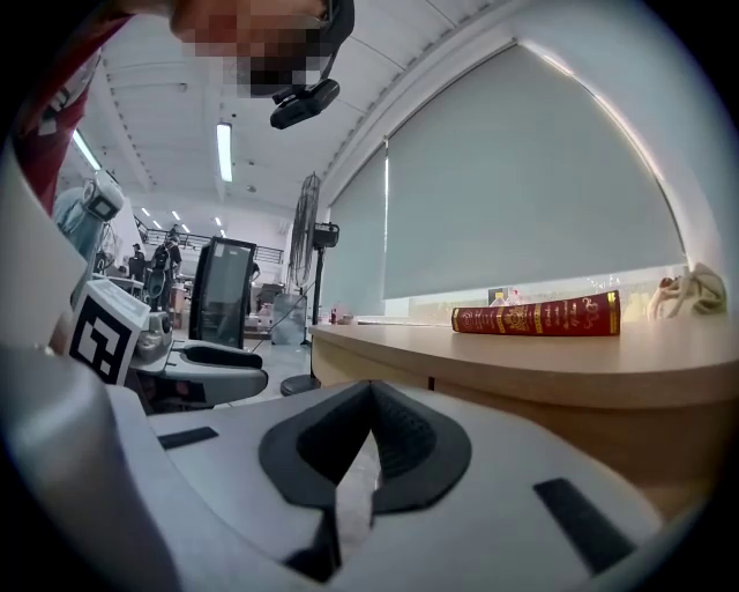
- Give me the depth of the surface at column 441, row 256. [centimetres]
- 99.5 centimetres
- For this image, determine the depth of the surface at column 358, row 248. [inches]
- 74.5 inches
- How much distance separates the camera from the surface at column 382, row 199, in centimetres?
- 160.7 centimetres
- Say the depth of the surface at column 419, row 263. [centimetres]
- 113.3 centimetres
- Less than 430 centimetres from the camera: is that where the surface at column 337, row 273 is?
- Yes
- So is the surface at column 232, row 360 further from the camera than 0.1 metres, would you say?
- Yes
